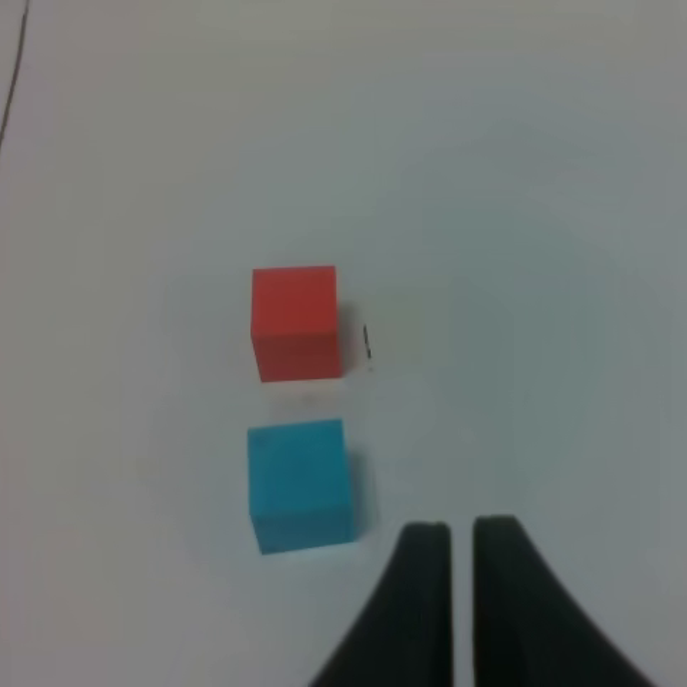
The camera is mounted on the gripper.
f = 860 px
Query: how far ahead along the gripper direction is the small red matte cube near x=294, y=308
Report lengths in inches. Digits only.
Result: 10.8
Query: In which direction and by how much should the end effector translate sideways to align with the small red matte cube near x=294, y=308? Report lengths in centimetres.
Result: 6.1 to the left
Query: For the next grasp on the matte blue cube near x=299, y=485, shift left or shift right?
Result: left
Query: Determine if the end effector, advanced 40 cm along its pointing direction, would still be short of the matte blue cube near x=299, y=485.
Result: no
